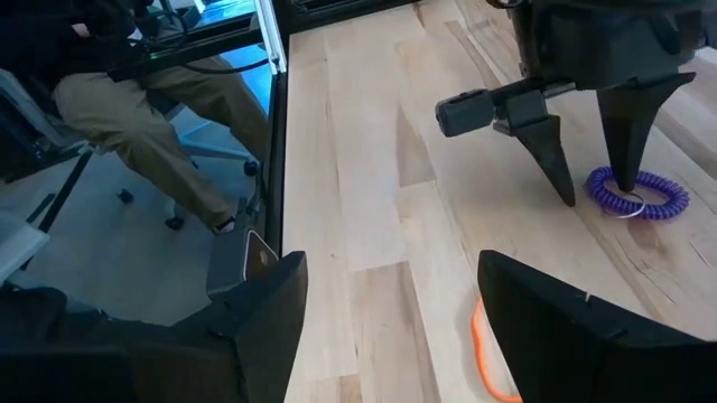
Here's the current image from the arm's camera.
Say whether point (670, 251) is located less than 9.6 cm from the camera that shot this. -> nope
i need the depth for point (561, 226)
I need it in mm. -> 251 mm
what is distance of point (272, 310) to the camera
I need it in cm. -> 7.4 cm
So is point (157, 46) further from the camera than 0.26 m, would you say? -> yep
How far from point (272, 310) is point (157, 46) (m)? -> 0.631 m
